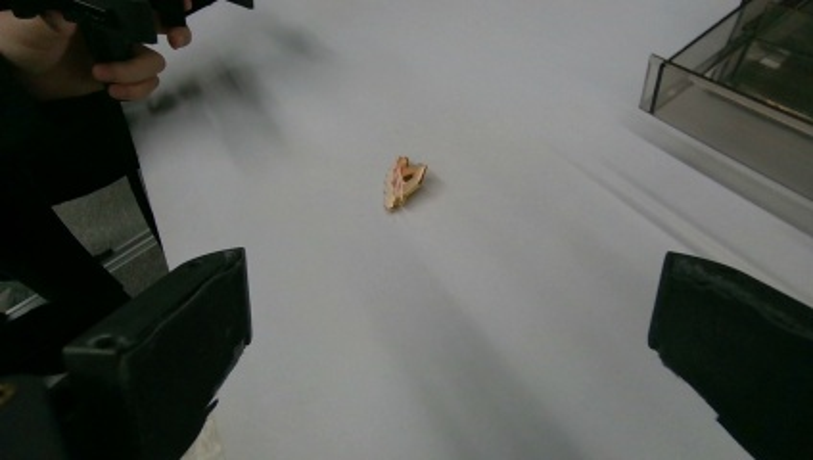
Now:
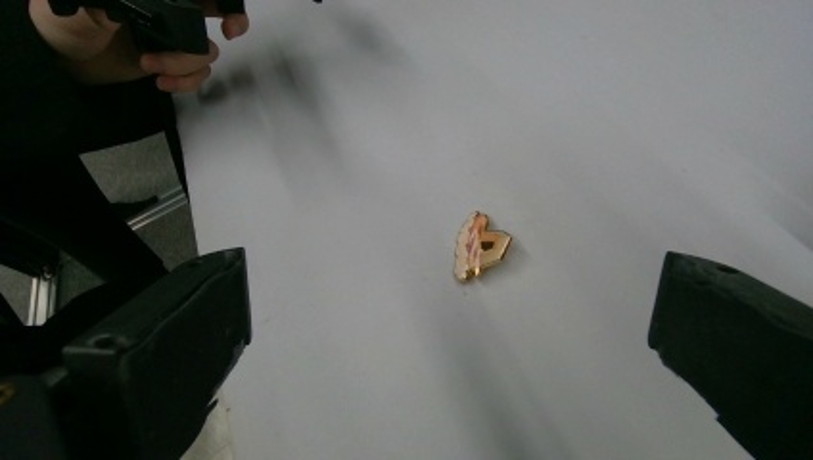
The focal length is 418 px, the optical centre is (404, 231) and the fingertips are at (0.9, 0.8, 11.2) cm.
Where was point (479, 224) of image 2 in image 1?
[401, 164]
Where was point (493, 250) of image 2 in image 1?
[413, 179]
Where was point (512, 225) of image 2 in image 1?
[427, 160]
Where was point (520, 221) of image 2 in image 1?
[435, 159]
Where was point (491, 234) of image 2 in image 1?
[411, 168]
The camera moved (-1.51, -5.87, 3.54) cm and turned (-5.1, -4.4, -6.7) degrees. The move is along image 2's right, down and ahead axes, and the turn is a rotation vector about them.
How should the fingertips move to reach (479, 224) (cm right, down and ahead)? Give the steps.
Match in image 1: (401, 164)
Lens distortion: small
Without the rotation = (401, 164) rotated by (5.1, 4.4, 6.7) degrees = (444, 127)
Shift in y = 127 − 224 = -97 px
Pixels from centre = 127 − 231 = -104 px
Depth = (focal length × move down − pixels from centre × move ahead) / shift = (418 × (-5.87) − (-104) × 3.54) / (-97) = (-2453.66 − (-368.16)) / (-97) = -2085.5 / (-97) = 21.5 cm
Right of the camera = (x − centre x) × depth / focal length = (479 − 404) × 21.5 / 418 = 3.9 cm
Down from the camera = (y − centre y) × depth / focal length = (224 − 231) × 21.5 / 418 = -0.4 cm
From the fingertips = (right, down, depth) − fingertips = (3.9, -0.4, 21.5) − (0.9, 0.8, 11.2) = (3.0, -1.2, 10.3) cm
Is that point where the fingertips would close? no
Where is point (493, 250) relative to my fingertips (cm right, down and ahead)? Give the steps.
Match in image 1: (413, 179)
Lens distortion: small
Without the rotation = (413, 179) rotated by (5.1, 4.4, 6.7) degrees = (454, 144)
Shift in y = 144 − 250 = -106 px
Pixels from centre = 144 − 231 = -87 px
Depth = (focal length × move down − pixels from centre × move ahead) / shift = (418 × (-5.87) − (-87) × 3.54) / (-106) = (-2453.66 − (-307.98)) / (-106) = -2145.68 / (-106) = 20.2 cm
Right of the camera = (x − centre x) × depth / focal length = (493 − 404) × 20.2 / 418 = 4.3 cm
Down from the camera = (y − centre y) × depth / focal length = (250 − 231) × 20.2 / 418 = 0.9 cm
From the fingertips = (right, down, depth) − fingertips = (4.3, 0.9, 20.2) − (0.9, 0.8, 11.2) = (3.4, 0.1, 9.0) cm
Is that point where the fingertips would close? no
